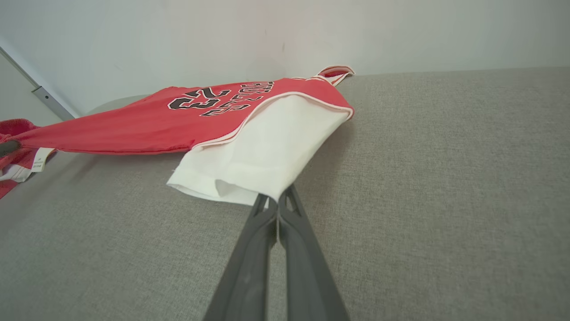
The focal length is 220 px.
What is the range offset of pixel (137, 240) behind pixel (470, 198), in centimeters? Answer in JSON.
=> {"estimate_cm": 4.1}
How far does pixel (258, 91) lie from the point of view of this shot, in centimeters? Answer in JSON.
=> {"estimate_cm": 31.3}
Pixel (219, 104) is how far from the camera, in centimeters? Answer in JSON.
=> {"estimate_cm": 30.3}
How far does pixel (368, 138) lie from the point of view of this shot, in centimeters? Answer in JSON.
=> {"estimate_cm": 20.2}
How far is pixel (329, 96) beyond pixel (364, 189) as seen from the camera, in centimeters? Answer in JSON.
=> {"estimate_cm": 5.1}
